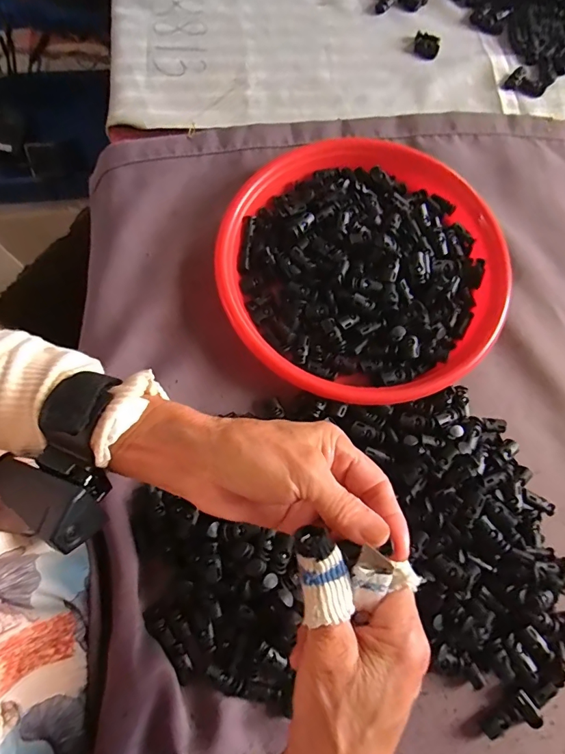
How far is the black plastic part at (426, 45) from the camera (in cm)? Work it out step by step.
Edges: (426, 32), (426, 60)
True span ≈ 3.1 cm
Apparent span = 60 - 32 = 28 px
Focal length ≈ 420 px
Distance = focal length · true span / apparent span = 420 · 3.1 / 28 = 46.5 cm
